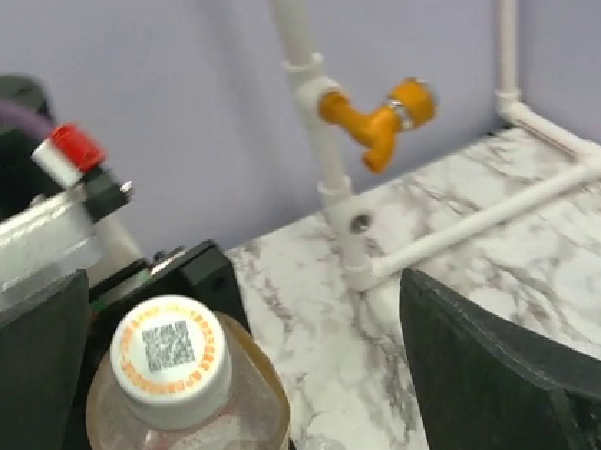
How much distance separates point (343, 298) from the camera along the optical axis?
0.720 meters

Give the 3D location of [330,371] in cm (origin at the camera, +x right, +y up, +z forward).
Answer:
(3.3, -16.7, 64.8)

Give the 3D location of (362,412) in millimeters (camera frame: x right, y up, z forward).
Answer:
(65, -198, 605)

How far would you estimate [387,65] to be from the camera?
793mm

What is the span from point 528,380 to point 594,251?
2.265 ft

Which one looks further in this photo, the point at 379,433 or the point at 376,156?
the point at 379,433

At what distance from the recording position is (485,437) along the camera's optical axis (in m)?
0.092

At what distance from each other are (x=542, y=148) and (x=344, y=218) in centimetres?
40.6

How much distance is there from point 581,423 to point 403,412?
22.14 inches

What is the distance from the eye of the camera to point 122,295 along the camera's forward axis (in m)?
0.226

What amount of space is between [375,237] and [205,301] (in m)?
0.565

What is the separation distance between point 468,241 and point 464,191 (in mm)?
99

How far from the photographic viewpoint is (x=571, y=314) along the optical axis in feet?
2.085

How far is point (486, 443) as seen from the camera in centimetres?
9.1

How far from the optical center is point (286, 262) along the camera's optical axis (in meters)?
0.787

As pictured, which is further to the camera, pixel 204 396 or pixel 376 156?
pixel 376 156

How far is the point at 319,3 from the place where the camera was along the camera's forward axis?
70.0 centimetres

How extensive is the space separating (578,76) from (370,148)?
47.3 cm

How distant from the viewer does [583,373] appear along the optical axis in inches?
3.18

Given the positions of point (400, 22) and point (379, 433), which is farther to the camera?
point (400, 22)

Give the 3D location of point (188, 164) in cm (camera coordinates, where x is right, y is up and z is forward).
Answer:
(-15.3, 8.4, 76.1)

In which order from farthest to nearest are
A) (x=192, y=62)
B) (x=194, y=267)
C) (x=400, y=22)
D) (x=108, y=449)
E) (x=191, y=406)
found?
(x=400, y=22) → (x=192, y=62) → (x=194, y=267) → (x=108, y=449) → (x=191, y=406)

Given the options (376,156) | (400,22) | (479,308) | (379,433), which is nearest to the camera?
(479,308)
